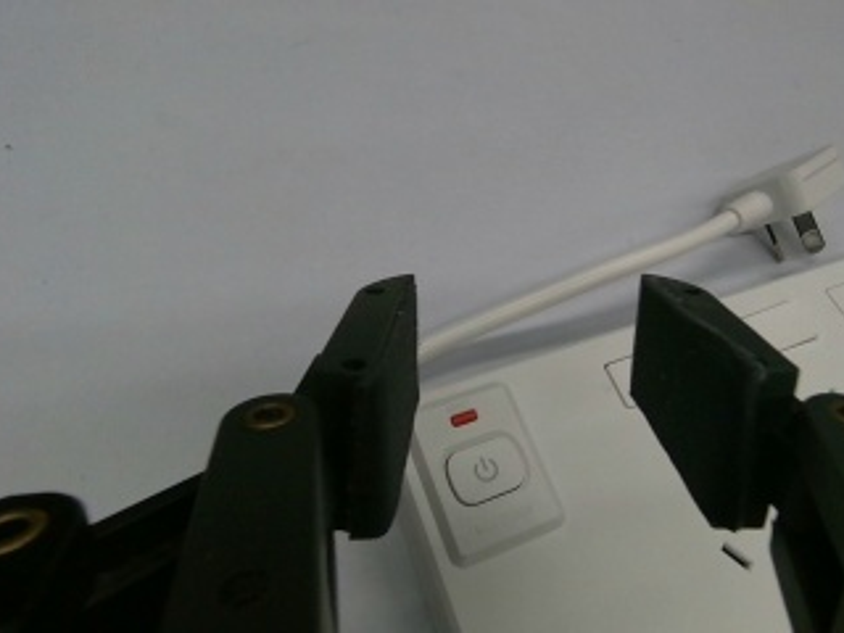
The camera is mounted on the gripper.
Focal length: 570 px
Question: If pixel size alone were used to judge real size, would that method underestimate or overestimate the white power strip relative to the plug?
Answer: overestimate

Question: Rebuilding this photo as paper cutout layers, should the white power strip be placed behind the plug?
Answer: no

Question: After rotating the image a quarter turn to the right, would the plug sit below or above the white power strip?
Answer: below

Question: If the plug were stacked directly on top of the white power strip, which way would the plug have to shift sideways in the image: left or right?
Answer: left

